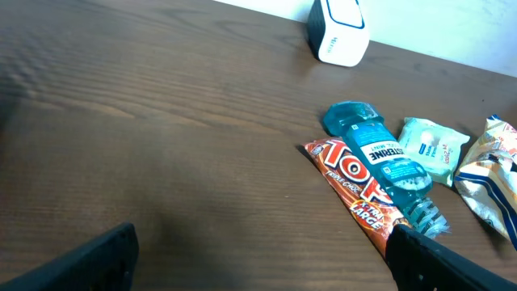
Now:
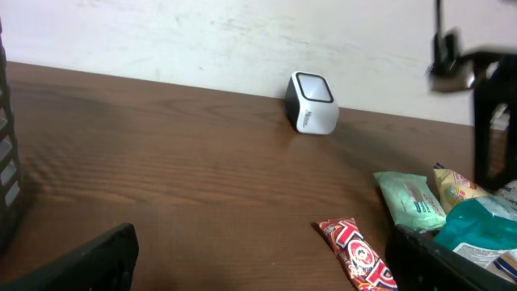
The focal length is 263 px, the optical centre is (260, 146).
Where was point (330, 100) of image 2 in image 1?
[361, 26]
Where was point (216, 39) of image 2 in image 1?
out of view
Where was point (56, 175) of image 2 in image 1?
[41, 79]
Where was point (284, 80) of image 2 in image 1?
[308, 1]
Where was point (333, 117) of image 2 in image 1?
[360, 47]
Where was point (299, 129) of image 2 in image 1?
[320, 57]
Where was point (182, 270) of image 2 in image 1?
[188, 194]
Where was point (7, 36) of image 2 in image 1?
out of view
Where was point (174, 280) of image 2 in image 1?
[178, 203]
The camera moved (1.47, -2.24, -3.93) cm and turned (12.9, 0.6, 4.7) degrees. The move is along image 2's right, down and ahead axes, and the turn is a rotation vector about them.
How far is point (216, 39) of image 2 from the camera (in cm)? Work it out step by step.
Same point in image 1: out of view, so can't triangulate
Depth ≈ 54.1 cm
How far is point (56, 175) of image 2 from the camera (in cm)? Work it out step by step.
Same point in image 1: (41, 79)
Lens distortion: small
Corrected for the turn = (41, 79) rotated by (-12.9, -0.6, -4.7) degrees = (39, 157)
Parallax in y = 157 - 175 = -18 px
Pixels from centre = 157 - 146 = 11 px
Depth = (focal length * move down - pixels from centre * move ahead) / parallax = (263 * (-2.24) - 11 * (-3.93)) / (-18) = (-589.12 - (-43.23)) / (-18) = -545.89 / (-18) = 30.3 cm
